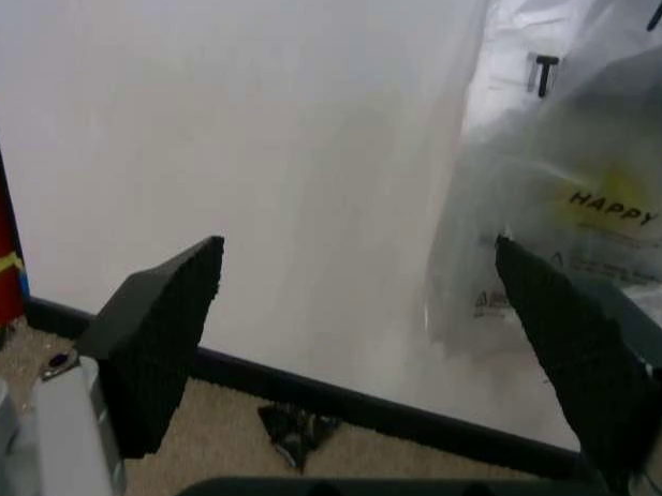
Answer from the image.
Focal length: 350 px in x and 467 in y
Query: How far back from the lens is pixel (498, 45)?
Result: about 34.5 centimetres
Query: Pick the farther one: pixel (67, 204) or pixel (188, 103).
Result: pixel (67, 204)
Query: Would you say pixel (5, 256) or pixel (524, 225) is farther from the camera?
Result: pixel (5, 256)
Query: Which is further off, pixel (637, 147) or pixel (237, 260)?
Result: pixel (237, 260)
